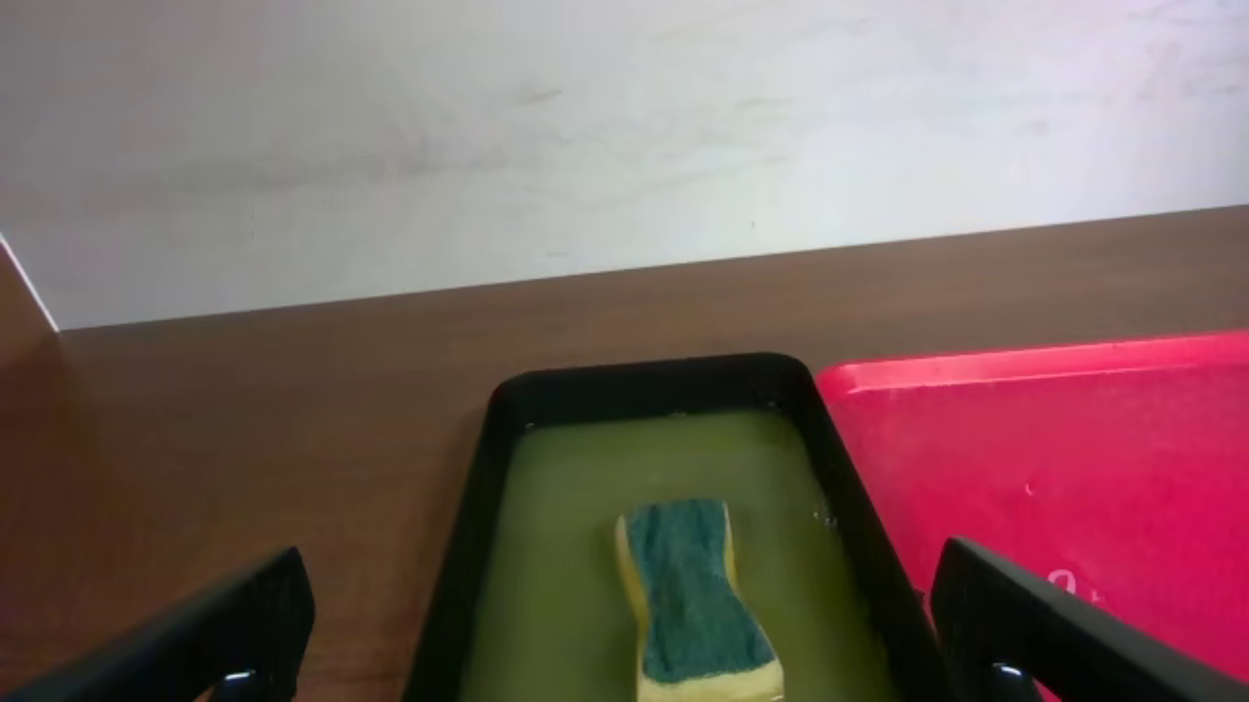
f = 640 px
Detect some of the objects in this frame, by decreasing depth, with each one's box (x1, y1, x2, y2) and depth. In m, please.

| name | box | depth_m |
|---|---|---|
| black tray | [404, 353, 954, 702] | 0.393 |
| red tray | [818, 332, 1249, 682] | 0.327 |
| green and yellow sponge | [617, 499, 783, 702] | 0.234 |

